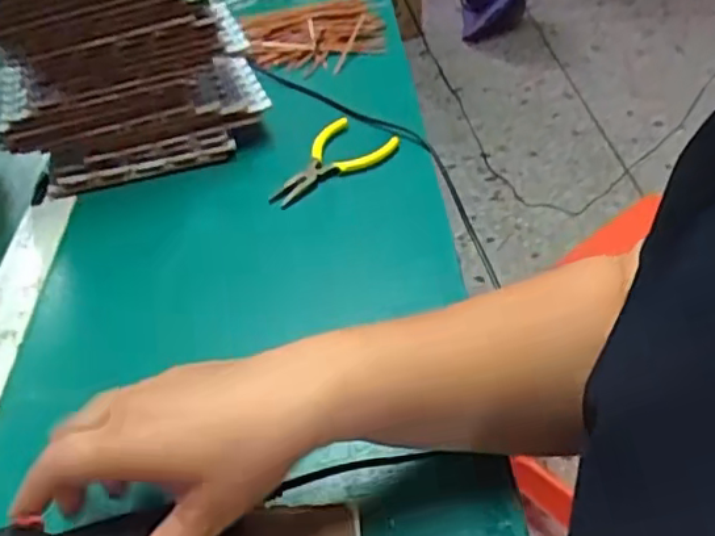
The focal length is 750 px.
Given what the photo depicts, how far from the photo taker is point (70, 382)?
69.3 centimetres

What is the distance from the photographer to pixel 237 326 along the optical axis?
2.350ft

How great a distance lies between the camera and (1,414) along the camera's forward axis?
0.45m

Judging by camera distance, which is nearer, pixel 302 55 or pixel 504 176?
pixel 302 55

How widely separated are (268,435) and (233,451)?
0.053ft

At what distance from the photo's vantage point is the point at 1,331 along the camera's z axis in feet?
1.69

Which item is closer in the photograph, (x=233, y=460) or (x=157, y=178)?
(x=233, y=460)

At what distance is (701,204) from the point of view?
0.830 feet

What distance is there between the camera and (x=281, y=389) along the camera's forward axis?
13.01 inches

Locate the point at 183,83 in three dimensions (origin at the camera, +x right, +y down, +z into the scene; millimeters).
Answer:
(-145, -153, 626)

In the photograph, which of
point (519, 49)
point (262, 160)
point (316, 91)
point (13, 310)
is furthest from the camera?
point (519, 49)

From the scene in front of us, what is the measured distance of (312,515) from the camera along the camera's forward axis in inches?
15.05

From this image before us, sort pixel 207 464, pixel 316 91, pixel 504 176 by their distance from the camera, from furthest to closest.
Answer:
1. pixel 504 176
2. pixel 316 91
3. pixel 207 464

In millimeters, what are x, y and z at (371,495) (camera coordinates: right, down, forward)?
(7, 121, 401)

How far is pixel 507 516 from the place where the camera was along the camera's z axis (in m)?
0.39

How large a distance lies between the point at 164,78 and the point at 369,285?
0.26m

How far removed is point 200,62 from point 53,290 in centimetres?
22.7

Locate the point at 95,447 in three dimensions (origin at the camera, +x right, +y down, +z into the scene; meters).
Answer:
(-0.113, 0.077, 0.324)

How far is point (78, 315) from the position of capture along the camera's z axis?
65.5 centimetres

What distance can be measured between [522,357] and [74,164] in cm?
44.3

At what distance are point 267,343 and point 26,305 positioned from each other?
25.6 cm

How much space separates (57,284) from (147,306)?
0.08 metres

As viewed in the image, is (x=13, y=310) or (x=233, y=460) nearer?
(x=233, y=460)
